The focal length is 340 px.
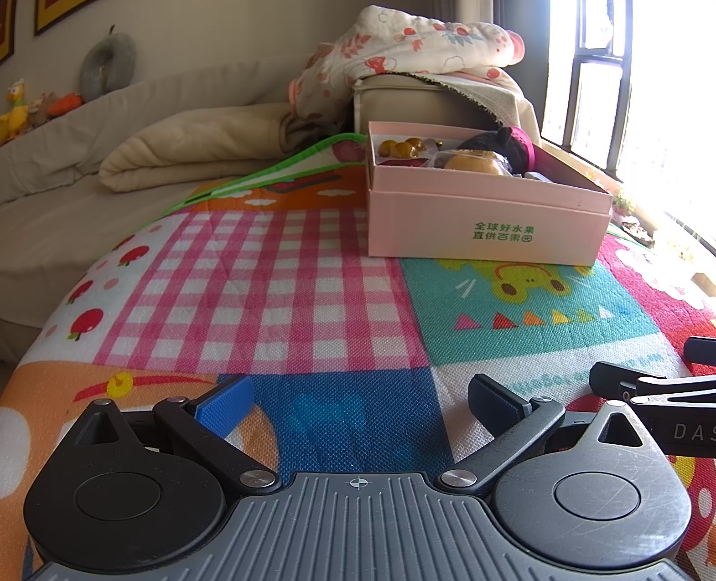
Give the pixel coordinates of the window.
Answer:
[652, 78]

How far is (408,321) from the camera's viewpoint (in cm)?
19.5

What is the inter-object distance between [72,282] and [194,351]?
22.05 inches

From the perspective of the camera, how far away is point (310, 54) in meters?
0.859

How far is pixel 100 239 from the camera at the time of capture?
478 mm

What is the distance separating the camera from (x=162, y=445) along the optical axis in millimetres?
81

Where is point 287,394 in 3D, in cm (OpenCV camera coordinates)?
(-3.3, 4.9, 15.3)

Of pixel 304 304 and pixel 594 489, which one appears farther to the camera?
pixel 304 304

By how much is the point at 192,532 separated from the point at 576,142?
3.501 m

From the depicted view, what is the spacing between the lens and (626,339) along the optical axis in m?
0.177

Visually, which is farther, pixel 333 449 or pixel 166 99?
pixel 166 99

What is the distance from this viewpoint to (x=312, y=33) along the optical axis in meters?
0.942

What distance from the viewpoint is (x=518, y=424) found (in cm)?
7.9

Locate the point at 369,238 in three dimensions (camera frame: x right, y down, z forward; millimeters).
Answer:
(8, -37, 239)

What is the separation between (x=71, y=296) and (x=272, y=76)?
0.893 meters

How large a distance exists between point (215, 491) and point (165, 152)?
70.2 centimetres

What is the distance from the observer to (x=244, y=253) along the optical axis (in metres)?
0.254

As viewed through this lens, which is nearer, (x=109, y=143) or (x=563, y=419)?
(x=563, y=419)
